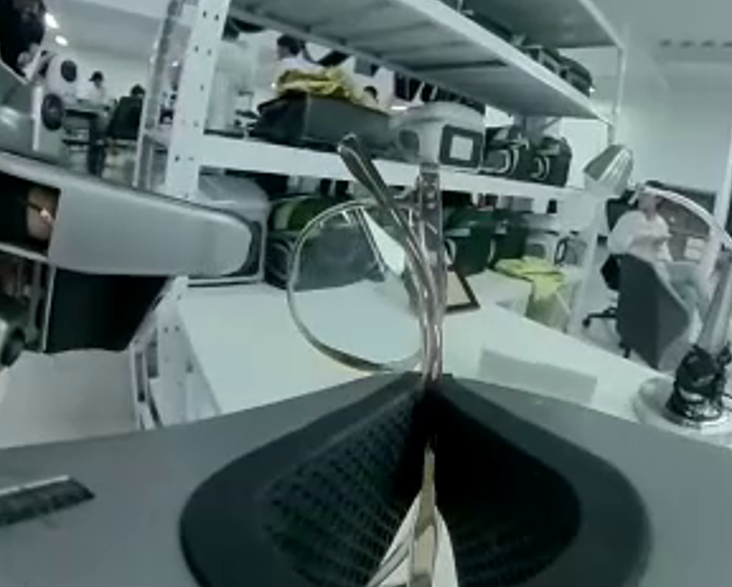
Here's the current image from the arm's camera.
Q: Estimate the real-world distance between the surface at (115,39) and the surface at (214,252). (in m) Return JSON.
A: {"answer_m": 6.67}
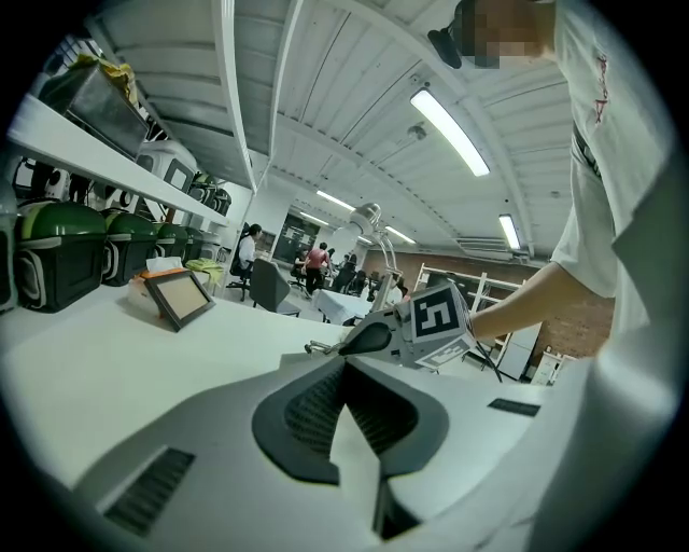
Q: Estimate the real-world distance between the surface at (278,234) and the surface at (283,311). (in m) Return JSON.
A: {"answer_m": 3.80}
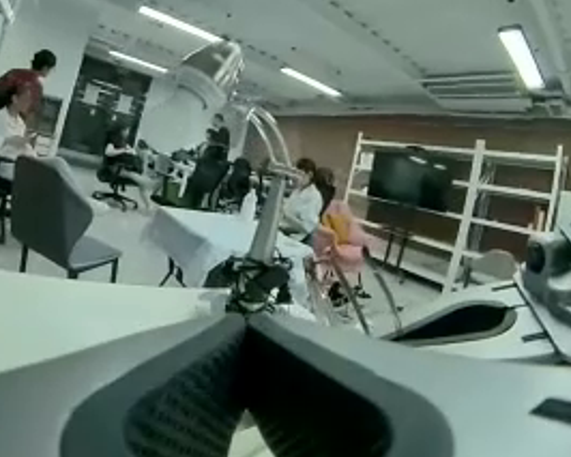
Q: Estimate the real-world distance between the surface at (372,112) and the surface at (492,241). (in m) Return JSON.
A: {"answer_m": 2.55}
